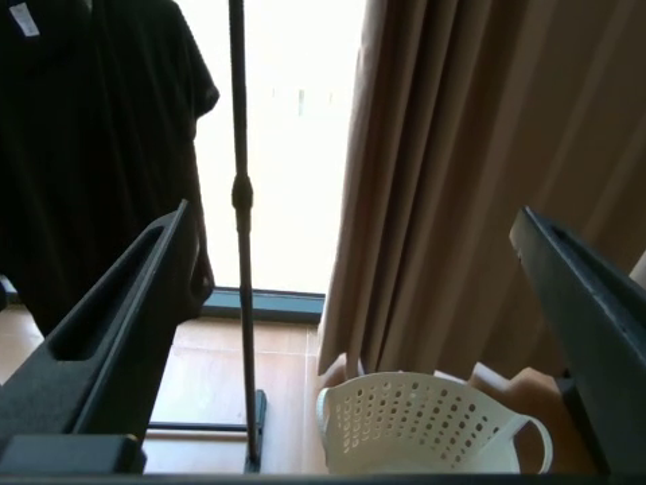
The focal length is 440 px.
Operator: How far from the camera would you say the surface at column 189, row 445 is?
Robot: 1160 mm
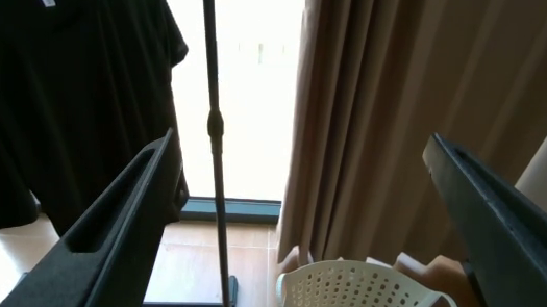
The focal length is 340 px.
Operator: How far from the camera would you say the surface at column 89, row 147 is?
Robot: 737 mm
